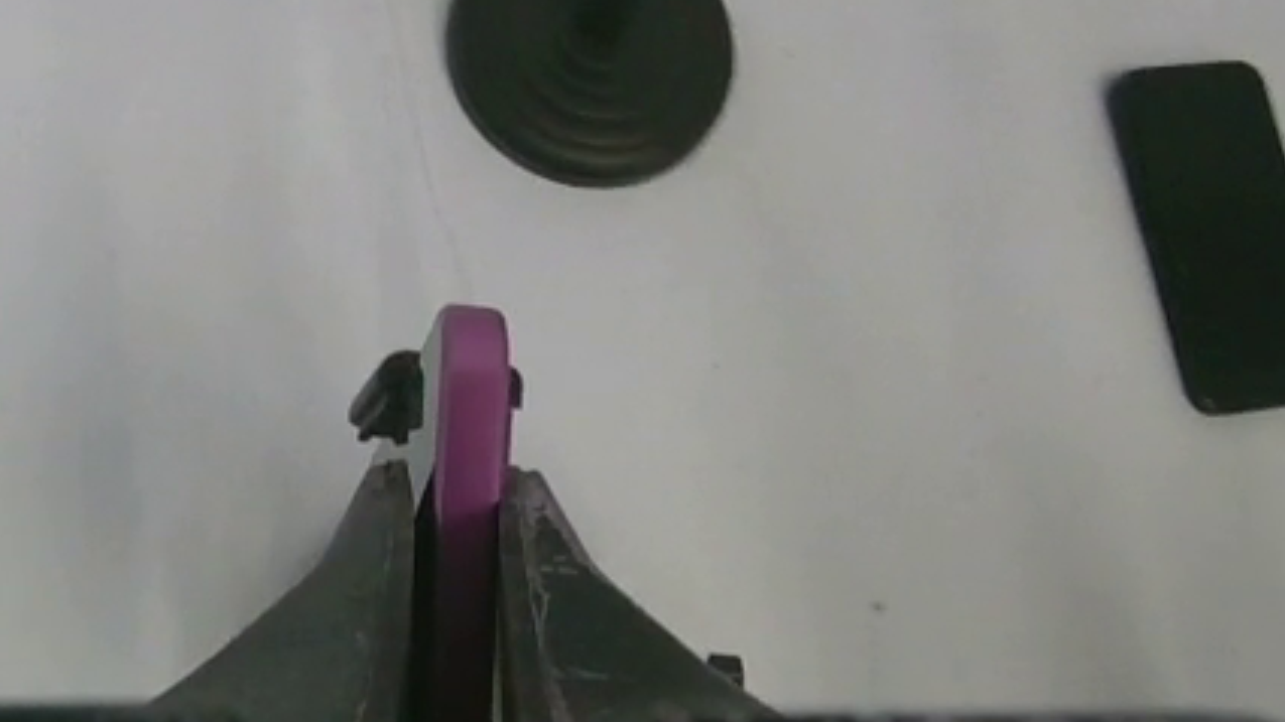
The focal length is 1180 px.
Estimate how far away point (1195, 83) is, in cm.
50.0
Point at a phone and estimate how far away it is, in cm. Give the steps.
Position in the image: (1216, 206)
Endpoints: (1180, 67), (1273, 405)
Size in the image = sqrt((1273 - 1180)^2 + (405 - 67)^2) = 351 px
Physical size: about 14.7 cm
Distance from the camera = focal length * physical size / size in the image = 1180 * 14.7 / 351 = 49.4 cm
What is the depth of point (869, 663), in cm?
42.6
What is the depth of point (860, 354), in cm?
45.4
